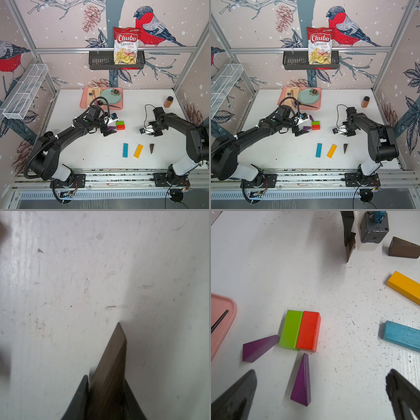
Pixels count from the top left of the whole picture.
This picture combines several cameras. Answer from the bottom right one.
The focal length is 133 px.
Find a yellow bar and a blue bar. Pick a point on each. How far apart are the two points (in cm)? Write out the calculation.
Yellow bar: pixel (415, 291), depth ≈ 24.2 cm
Blue bar: pixel (415, 340), depth ≈ 20.8 cm
Gap in the image plane ≈ 7.8 cm
Depth gap = 24.2 − 20.8 = 3.4 cm
Distance = √(gap in the image plane² + depth gap²) = √(7.8² + 3.4²) = 8.5 cm
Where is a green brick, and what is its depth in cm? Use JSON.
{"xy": [290, 329], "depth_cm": 22.5}
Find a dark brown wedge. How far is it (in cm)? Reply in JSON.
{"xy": [349, 249], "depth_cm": 29.2}
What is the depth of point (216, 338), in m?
0.264
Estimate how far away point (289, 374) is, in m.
0.223
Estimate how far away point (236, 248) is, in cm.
37.8
